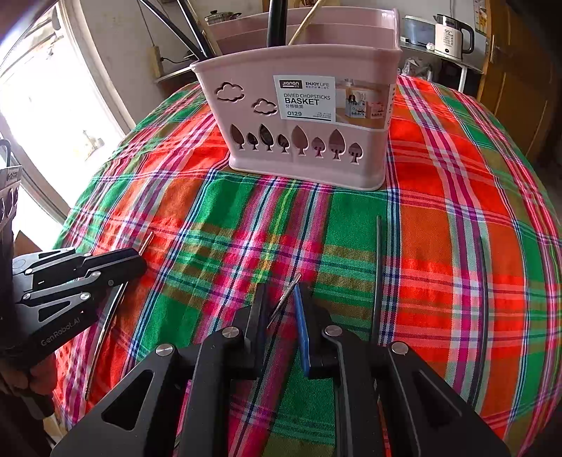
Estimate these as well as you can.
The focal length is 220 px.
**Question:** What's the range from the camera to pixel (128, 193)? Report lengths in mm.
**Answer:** 216 mm

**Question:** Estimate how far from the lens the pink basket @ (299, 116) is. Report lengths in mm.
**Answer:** 130 mm

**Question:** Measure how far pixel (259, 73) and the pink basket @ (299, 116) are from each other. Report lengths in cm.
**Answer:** 4.1 cm

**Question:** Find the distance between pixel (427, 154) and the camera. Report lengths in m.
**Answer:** 0.168 m

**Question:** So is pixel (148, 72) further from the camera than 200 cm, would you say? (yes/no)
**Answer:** No

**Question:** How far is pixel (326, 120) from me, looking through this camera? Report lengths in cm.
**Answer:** 12.5 cm

